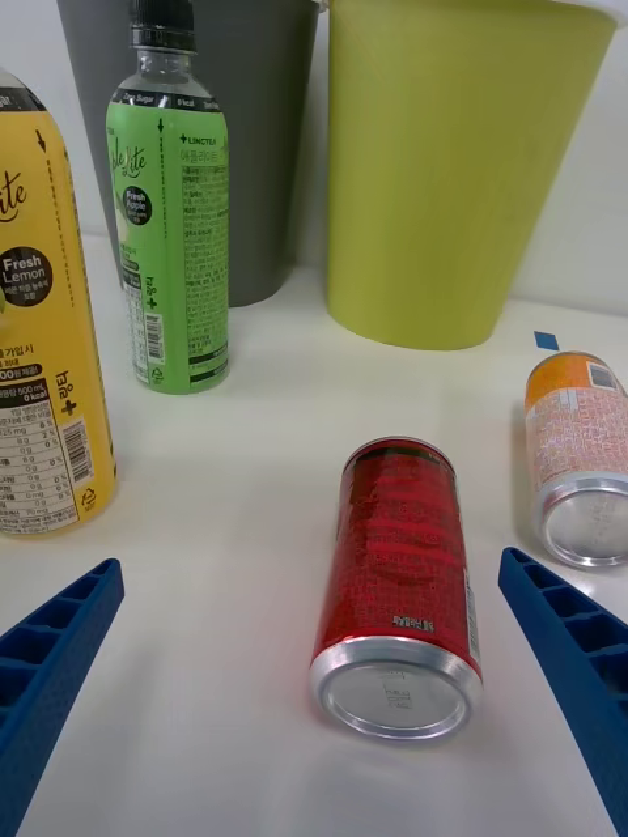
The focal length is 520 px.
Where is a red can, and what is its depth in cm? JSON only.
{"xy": [398, 632], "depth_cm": 14.3}
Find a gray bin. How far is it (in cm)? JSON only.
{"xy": [261, 66], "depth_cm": 35.6}
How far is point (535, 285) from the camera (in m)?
0.54
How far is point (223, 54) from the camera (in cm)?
33.9
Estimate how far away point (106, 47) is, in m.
0.35
